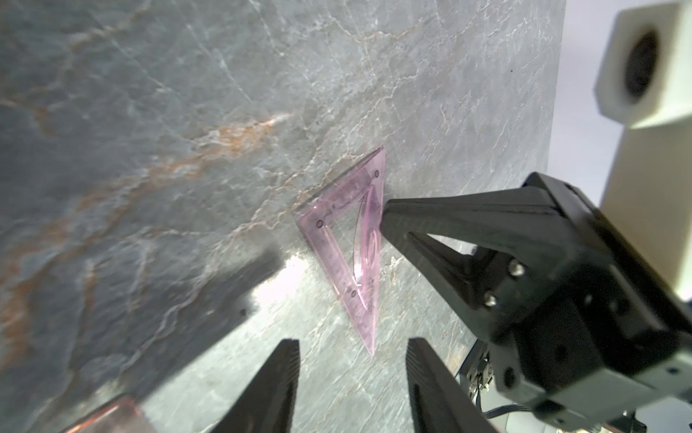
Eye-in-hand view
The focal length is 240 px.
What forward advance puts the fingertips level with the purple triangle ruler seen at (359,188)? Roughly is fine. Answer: Something like 7 centimetres.
